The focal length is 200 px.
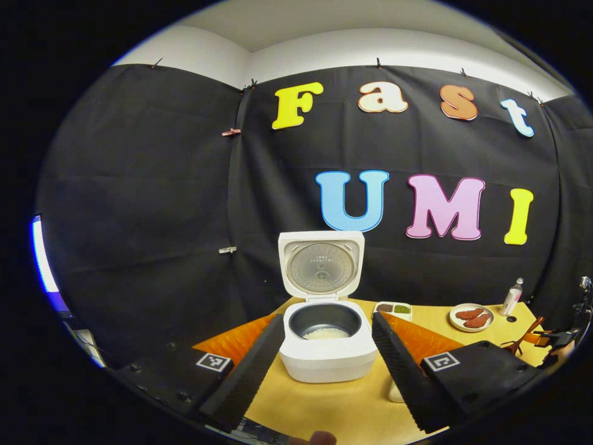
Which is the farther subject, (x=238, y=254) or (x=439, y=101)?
(x=238, y=254)

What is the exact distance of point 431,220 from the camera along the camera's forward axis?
67.7cm

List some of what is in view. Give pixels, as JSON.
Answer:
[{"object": "rice cooker", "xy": [327, 337]}]

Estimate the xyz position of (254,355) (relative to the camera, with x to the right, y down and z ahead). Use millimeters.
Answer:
(-26, 80, 82)

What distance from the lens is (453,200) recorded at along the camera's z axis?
2.010 ft

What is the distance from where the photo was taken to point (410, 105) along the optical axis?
63.1 cm

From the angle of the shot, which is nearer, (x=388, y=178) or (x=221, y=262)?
(x=388, y=178)

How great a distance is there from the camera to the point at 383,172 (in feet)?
2.47

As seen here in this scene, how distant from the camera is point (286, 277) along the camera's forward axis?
57.3 centimetres

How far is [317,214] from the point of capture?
3.032 feet

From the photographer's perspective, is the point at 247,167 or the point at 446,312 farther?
the point at 247,167

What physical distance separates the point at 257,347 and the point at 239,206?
1.04m

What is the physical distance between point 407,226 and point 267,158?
78.1 centimetres

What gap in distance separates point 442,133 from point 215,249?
1.27 m

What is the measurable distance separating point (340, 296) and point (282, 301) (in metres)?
0.62

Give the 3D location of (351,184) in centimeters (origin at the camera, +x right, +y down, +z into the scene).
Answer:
(23.9, -19.1, 82.7)

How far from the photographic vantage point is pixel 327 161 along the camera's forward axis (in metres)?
0.86

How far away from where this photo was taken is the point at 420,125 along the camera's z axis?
0.63 m
